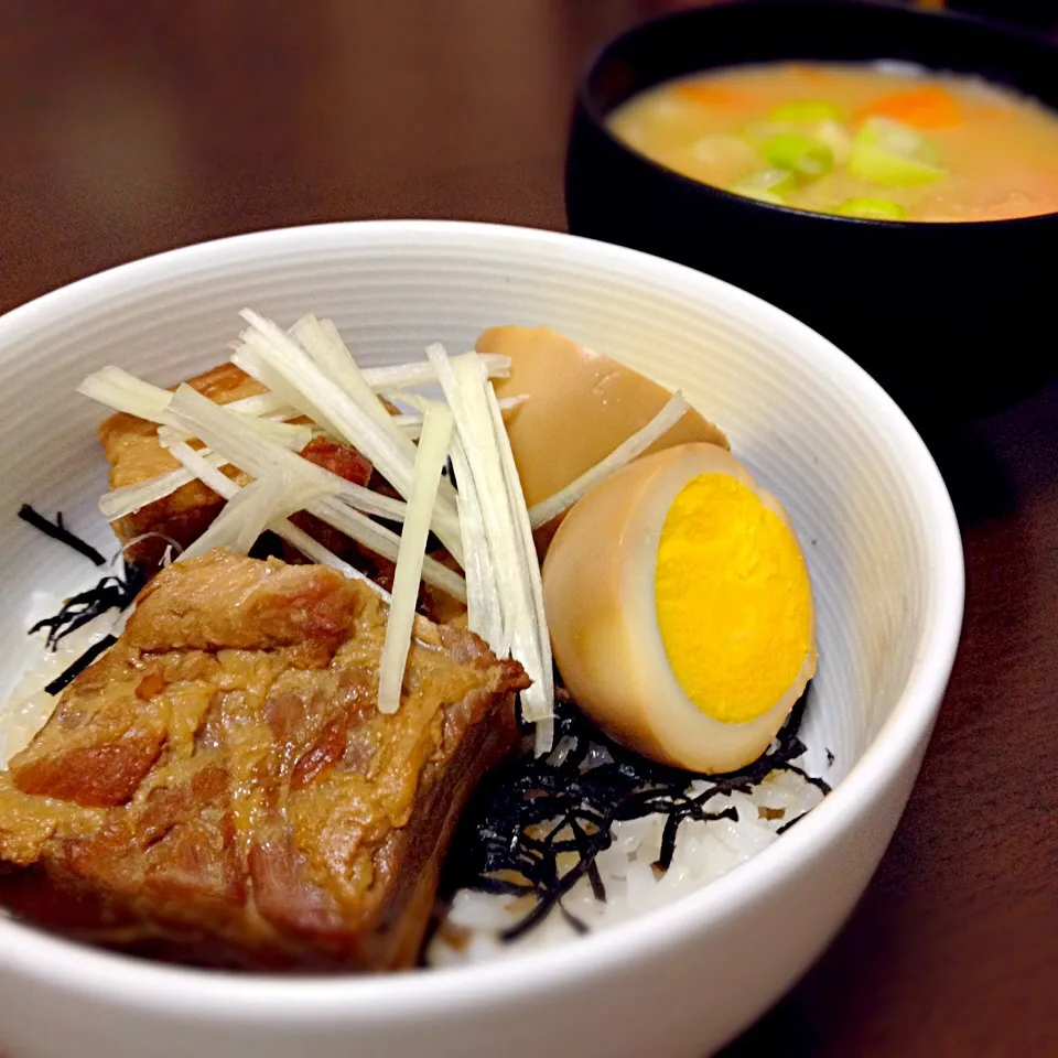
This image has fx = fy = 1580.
Query: Out of the surface at (993, 808) and the carrot slice in soup at (918, 108), which is closer in?
Result: surface at (993, 808)
Query: Estimate the camera's range to the soy-marinated boiled egg at (682, 610). Measure in centimeters.
Result: 25.7
Query: Please tell me the depth of the glazed pork belly slice at (192, 496) as seen from the camera. Measure in centimeters.
Result: 27.3
Query: Which has the lower depth value, the chopped green onion at (894, 155) or the surface at (715, 529)?
Result: surface at (715, 529)
Query: Assess if the surface at (950, 162) is at a larger distance from the camera than the surface at (763, 309). True or false?
Result: True
